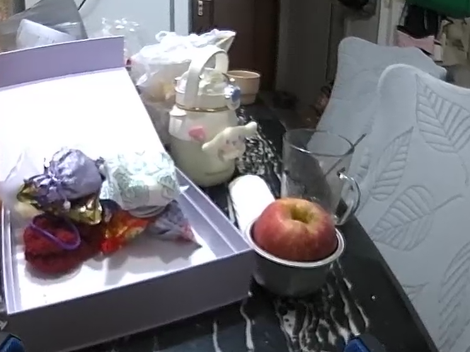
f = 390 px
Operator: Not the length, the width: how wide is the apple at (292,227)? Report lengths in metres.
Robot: Approx. 0.078 m
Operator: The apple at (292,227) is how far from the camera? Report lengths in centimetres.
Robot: Approx. 33.4 cm
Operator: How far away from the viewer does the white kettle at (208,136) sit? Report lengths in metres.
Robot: Approx. 0.504 m
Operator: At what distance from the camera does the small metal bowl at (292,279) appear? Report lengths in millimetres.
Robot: Approx. 344 mm
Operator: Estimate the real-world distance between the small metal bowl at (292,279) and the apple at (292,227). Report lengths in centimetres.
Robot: Approx. 4.9 cm
